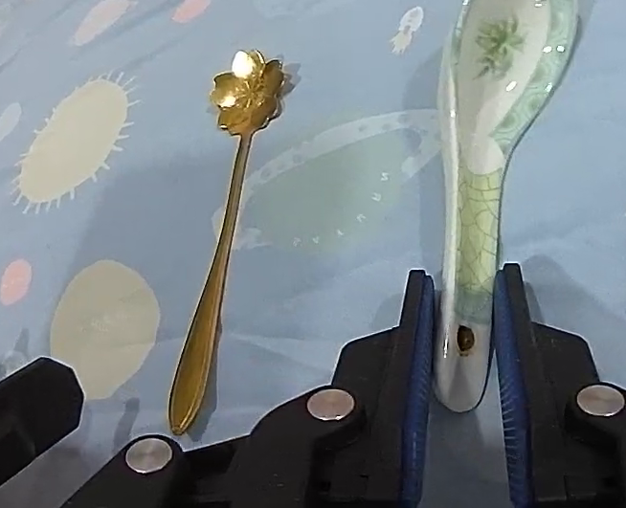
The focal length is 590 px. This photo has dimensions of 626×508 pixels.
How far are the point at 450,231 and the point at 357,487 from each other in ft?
0.243

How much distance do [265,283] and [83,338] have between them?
68mm

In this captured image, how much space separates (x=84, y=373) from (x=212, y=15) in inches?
5.88

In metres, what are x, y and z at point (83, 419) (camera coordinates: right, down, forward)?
(-0.070, 0.050, 0.163)

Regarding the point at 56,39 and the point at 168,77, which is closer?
the point at 168,77

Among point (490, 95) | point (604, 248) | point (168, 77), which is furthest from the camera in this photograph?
point (168, 77)

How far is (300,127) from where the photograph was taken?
17.7 centimetres

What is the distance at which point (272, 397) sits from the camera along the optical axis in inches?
5.49

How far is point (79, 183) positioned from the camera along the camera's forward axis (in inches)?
8.51

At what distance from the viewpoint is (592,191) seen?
0.126 m

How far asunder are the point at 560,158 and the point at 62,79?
23.4 centimetres

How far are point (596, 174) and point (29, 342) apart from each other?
184 millimetres

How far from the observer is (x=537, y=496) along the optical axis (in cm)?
6.7

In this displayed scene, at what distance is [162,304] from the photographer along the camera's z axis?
6.65 inches

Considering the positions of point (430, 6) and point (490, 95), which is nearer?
point (490, 95)

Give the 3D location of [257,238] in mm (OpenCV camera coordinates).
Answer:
(-15, -4, 164)

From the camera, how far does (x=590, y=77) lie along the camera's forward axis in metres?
0.140

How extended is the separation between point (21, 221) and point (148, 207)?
7.4 centimetres

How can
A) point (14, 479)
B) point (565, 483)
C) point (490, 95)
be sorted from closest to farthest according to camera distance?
point (565, 483) < point (490, 95) < point (14, 479)

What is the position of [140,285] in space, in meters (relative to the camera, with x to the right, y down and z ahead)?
(-0.053, 0.011, 0.176)

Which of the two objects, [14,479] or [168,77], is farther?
[168,77]

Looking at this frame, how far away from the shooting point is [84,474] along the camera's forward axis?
6.08 inches

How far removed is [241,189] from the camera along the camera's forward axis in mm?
176
